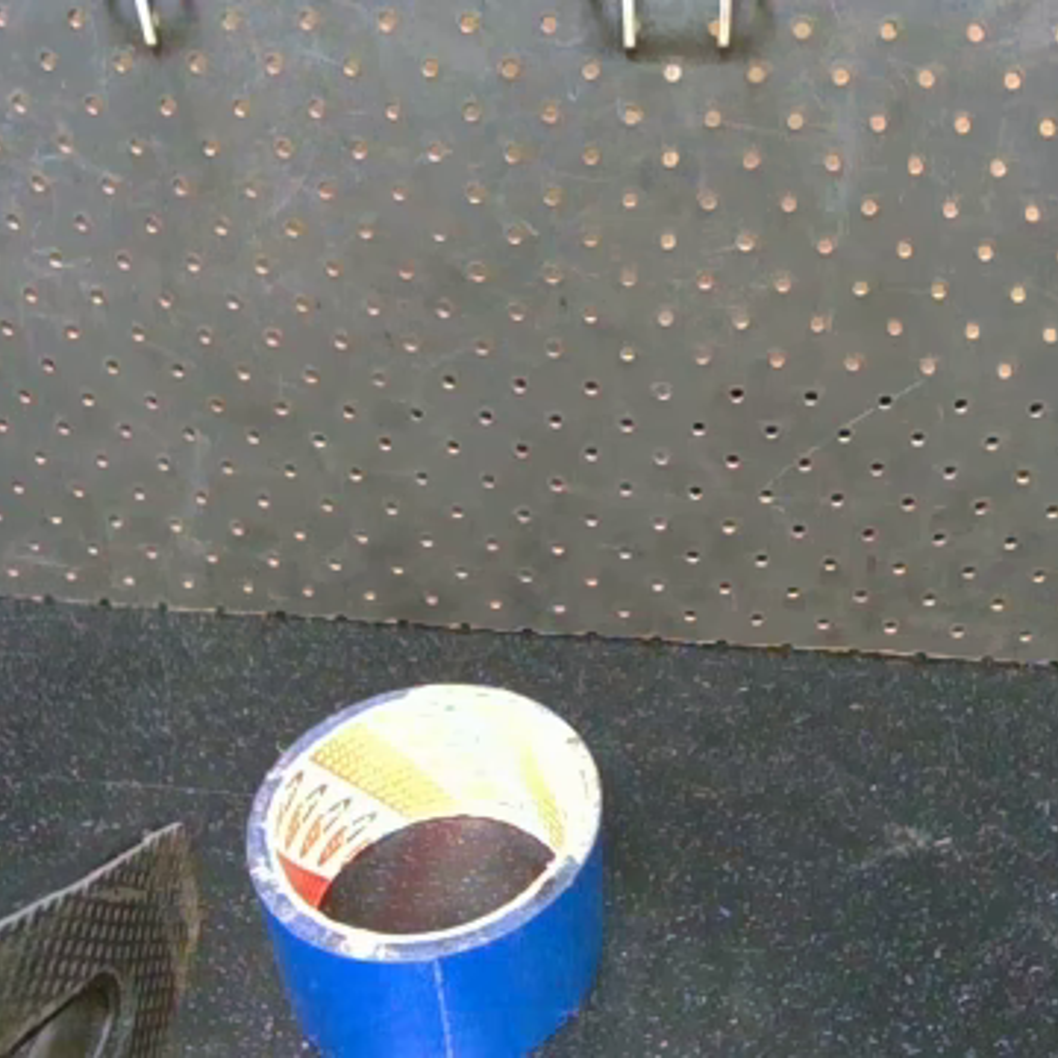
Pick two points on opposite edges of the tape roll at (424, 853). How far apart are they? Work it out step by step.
Actual span: about 8.2 cm
Edges: (251, 873), (601, 867)
Span in the image = sqrt((601 - 251)^2 + (873 - 867)^2) = 350 px
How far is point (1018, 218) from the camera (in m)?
0.301
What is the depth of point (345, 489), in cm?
37.3
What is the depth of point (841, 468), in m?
0.346
